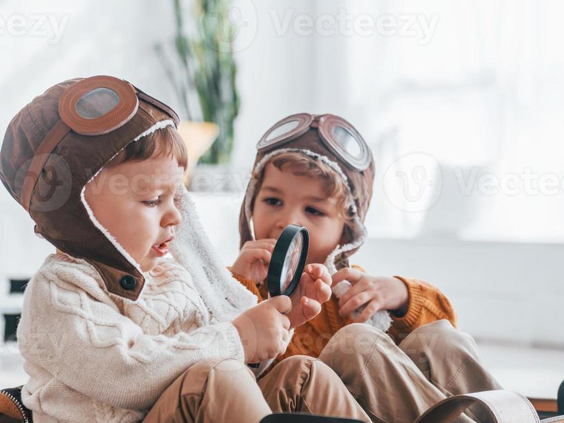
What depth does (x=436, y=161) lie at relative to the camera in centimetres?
446

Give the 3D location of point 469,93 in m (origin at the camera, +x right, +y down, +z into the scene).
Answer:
(0.80, -0.50, 4.40)

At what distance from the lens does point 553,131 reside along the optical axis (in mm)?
4067

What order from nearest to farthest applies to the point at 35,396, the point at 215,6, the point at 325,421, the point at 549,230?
the point at 325,421 < the point at 35,396 < the point at 549,230 < the point at 215,6

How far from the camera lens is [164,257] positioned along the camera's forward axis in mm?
1210

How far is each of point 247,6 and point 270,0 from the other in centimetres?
15

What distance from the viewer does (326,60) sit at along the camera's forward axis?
5.14m

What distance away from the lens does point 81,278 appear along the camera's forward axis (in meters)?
1.06

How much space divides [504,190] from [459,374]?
2.96 meters

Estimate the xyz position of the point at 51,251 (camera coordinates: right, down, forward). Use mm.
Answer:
(-759, 131, 3389)

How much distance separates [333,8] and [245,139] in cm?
79

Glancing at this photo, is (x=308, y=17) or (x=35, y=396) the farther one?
(x=308, y=17)

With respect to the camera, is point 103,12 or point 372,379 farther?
point 103,12

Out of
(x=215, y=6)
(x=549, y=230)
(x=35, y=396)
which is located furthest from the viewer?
(x=215, y=6)

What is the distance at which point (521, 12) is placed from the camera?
4.21m

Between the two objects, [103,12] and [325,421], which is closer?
[325,421]

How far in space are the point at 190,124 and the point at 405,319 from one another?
2990mm

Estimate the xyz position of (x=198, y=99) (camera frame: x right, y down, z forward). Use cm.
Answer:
(-40, -54, 493)

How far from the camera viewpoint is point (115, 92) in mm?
1106

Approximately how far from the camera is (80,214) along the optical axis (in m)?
1.08

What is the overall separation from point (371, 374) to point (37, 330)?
38 centimetres

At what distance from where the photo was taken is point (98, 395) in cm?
103

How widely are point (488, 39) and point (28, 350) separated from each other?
3560mm
